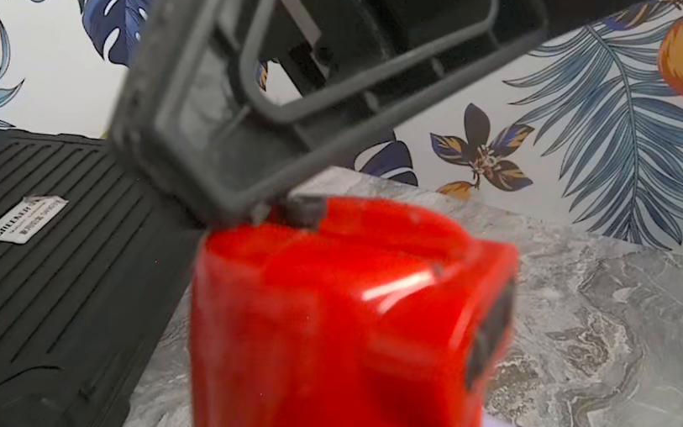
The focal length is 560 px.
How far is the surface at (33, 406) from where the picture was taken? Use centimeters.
31.4
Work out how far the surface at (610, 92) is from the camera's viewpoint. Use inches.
24.6
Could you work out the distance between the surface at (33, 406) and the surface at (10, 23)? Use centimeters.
45.8
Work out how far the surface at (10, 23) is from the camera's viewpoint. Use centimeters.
61.0
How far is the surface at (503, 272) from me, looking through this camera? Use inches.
2.6
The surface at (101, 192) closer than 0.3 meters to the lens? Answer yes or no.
no
